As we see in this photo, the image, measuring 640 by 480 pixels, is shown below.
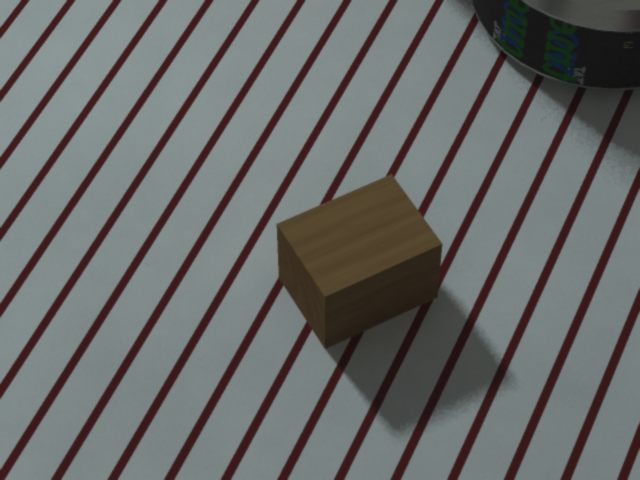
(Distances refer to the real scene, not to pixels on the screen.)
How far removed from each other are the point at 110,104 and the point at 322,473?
0.14 metres

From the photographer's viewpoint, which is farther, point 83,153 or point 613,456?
point 83,153

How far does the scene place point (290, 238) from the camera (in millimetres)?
470

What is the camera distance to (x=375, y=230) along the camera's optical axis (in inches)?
18.56

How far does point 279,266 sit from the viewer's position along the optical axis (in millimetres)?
488

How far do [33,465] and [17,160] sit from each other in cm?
10.5

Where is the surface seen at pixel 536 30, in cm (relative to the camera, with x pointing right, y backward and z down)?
(6.5, -52.1, -6.3)

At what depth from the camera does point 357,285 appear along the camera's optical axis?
462 mm

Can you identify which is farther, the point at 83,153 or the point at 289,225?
the point at 83,153

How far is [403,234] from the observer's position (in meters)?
0.47

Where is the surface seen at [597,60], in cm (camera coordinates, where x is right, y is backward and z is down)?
(8.4, -52.0, -5.4)

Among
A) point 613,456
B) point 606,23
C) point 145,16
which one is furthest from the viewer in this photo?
point 145,16

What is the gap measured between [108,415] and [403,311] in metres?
0.09

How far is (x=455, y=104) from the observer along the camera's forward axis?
53.2cm

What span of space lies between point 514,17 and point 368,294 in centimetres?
11.0

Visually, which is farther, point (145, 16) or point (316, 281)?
point (145, 16)

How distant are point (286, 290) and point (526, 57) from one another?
0.11m

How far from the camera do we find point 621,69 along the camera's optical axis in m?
0.52

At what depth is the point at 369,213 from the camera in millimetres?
475

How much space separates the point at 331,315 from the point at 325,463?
0.131 feet

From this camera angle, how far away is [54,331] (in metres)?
0.48

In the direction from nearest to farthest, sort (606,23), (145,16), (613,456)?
(613,456)
(606,23)
(145,16)

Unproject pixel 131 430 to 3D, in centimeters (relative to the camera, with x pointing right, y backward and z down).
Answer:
(-5.1, -46.4, 5.1)
